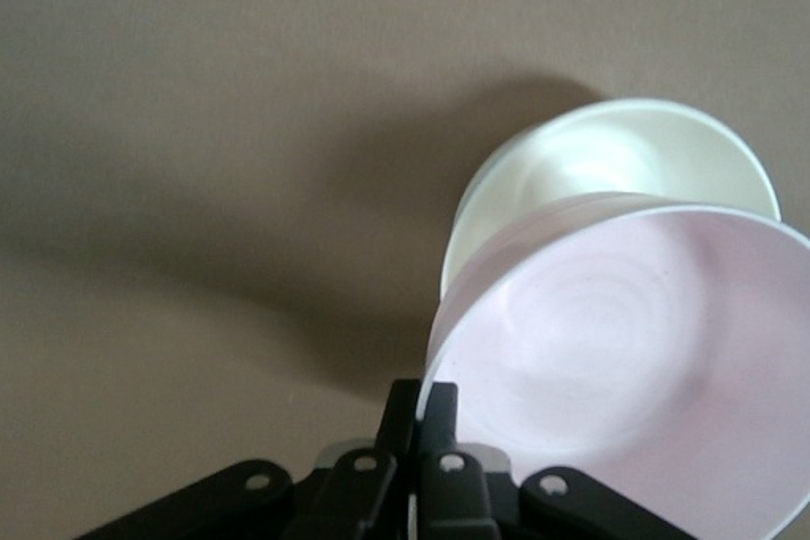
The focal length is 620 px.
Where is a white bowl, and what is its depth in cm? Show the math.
Pixel: (667, 148)
Opposite edges: (456, 213), (747, 147)
Size in the image = √((747 − 456)² + (213 − 147)²) = 298 px
Actual size ≈ 10.6 cm
Depth = focal length × actual size ÷ size in the image = 620 × 10.6 ÷ 298 = 22.1 cm
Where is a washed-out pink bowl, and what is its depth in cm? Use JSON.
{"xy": [664, 347], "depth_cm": 18.6}
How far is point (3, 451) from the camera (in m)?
0.21
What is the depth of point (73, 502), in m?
0.22
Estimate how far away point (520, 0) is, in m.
0.21
